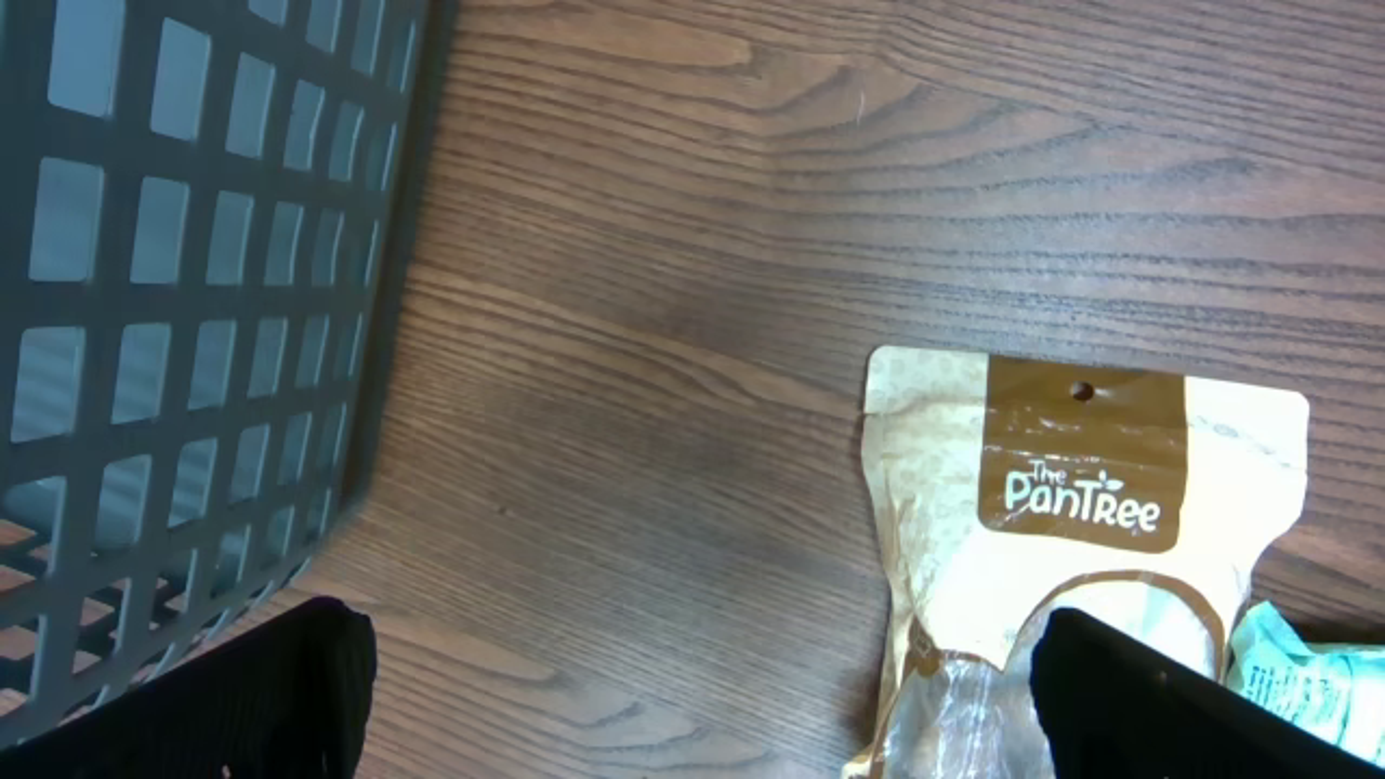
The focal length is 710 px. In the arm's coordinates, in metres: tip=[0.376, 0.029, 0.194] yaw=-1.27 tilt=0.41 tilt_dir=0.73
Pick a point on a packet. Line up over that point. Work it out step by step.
Packet: pixel (1089, 487)
Spot straight below the gripper: (781, 434)
Offset right in the picture ~ 0.109 m
Offset up in the picture ~ -0.012 m
Picture right, in the arm's axes = (cos(yaw), sin(yaw)) = (cos(-1.27), sin(-1.27)) = (0.296, -0.955)
Picture up, in the arm's axes = (-sin(yaw), cos(yaw)) = (0.955, 0.296)
Move = offset right * picture right + offset up * picture up = 0.109 * (0.296, -0.955) + (-0.012) * (0.955, 0.296) = (0.021, -0.108) m
New position = tip + move = (0.376, 0.029) + (0.021, -0.108) = (0.397, -0.079) m
Length of the move = sqrt(0.021**2 + (-0.108)**2) = 0.110 m
Lined up before moving (within 0.02 m)? 0.110 >= 0.02, so no
